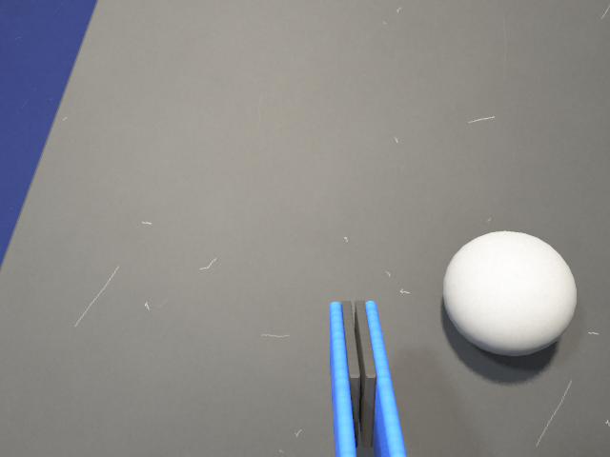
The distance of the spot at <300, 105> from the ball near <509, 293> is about 10.4 cm.
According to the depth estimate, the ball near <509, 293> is 13.9 cm from the camera.
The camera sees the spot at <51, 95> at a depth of 87.7 cm.
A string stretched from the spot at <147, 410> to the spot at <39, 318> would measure 5.2 cm.
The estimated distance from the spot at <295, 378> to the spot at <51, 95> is 88.8 cm.
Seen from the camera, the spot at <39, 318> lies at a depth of 17.6 cm.
